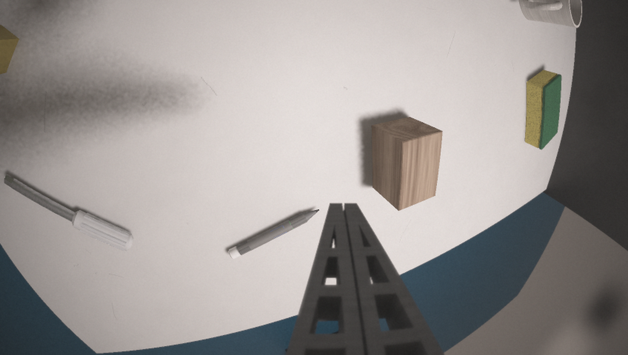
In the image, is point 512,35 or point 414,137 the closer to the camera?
point 414,137

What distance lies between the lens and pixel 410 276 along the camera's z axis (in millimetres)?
1724

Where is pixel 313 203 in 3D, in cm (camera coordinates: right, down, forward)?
(0.0, 2.5, 25.1)

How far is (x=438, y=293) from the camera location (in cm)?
208.4

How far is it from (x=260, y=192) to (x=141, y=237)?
11.8 cm

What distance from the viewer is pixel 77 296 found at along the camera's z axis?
0.197 m

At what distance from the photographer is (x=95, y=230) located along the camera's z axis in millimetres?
166

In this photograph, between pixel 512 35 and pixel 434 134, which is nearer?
pixel 434 134

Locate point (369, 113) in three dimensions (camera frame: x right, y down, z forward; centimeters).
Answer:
(4.9, -5.6, 23.0)

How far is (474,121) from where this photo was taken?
28.6 centimetres

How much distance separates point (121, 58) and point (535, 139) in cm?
52.7

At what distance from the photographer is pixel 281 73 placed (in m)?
0.188

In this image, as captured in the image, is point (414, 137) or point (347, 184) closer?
point (414, 137)

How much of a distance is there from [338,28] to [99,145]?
0.204 m

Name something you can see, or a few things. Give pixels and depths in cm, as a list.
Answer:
- block (406,160): 20.6 cm
- sponge (542,108): 29.0 cm
- pen (271,234): 23.8 cm
- screwdriver (78,218): 15.8 cm

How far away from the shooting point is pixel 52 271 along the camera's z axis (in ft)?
0.571

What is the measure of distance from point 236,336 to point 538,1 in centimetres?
183.0

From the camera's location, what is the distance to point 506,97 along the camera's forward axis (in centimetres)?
29.2
